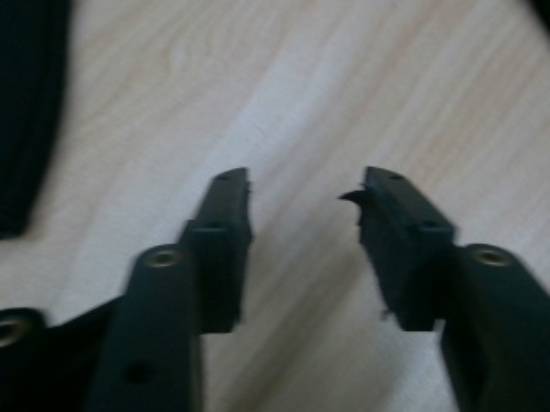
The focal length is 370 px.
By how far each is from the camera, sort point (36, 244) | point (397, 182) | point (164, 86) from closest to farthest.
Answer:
point (397, 182)
point (36, 244)
point (164, 86)

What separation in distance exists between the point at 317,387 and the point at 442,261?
0.172 feet

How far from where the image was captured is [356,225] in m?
0.118

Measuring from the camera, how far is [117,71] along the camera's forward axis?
142 millimetres

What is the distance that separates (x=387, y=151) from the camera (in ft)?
0.416

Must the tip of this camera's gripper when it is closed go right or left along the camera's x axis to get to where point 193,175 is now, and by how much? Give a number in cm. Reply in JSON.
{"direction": "left", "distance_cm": 3.9}

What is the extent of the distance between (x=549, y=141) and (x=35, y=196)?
0.573ft

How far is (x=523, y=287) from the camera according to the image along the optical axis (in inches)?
2.48

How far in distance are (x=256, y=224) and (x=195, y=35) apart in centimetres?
8.3

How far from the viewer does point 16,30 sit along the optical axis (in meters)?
0.137

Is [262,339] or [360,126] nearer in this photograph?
[262,339]

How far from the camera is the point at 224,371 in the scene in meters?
0.103

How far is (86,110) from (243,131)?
5.8 cm

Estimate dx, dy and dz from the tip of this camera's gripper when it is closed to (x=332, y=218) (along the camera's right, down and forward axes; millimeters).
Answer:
(6, 2, 7)

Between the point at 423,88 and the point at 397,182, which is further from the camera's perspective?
the point at 423,88

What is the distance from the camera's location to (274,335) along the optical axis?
0.350ft

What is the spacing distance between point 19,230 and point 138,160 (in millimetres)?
42

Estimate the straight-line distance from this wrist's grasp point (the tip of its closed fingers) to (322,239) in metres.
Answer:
0.010

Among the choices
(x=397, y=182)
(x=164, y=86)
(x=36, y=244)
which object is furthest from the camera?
(x=164, y=86)

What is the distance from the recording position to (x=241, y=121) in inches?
5.22

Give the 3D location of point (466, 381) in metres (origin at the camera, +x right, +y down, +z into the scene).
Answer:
(0.033, 0.031, 0.064)

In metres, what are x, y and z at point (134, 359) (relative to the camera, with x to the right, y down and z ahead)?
(-0.019, 0.021, 0.050)

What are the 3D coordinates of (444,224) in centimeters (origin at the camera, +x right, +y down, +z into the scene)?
(3.4, 0.4, 7.3)

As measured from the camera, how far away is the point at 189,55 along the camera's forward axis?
0.144m

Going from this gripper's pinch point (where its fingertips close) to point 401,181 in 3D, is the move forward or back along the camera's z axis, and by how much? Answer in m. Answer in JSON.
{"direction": "back", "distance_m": 0.019}
